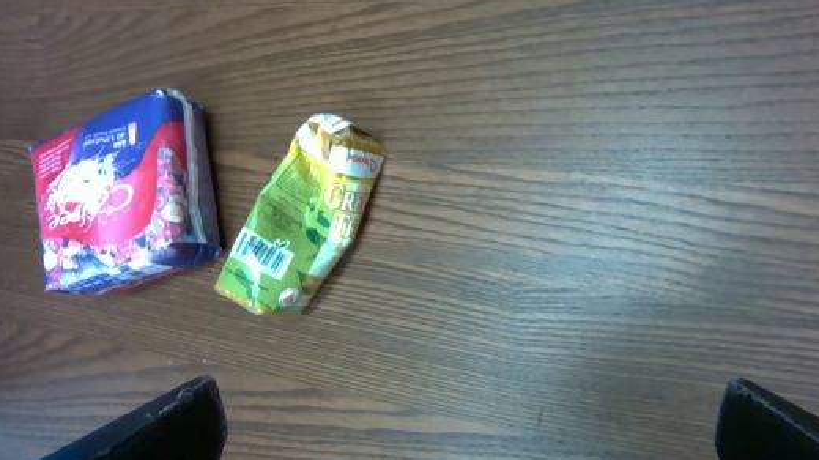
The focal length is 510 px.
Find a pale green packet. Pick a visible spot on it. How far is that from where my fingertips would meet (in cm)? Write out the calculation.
Where the fingertips would meet: at (466, 405), depth ≈ 9.5 cm
Pale green packet: at (295, 237), depth ≈ 32.8 cm
Ahead = object depth - fingertip depth = 32.8 - 9.5 = 23.3 cm
Right of the fingertips ≈ -11.0 cm
Down from the fingertips ≈ -2.2 cm
Total distance = √(ahead² + right² + down²) = √(23.3² + (-11.0)² + (-2.2)²) = 25.9 cm
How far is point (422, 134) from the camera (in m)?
0.357
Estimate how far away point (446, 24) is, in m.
0.363
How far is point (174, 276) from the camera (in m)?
0.400
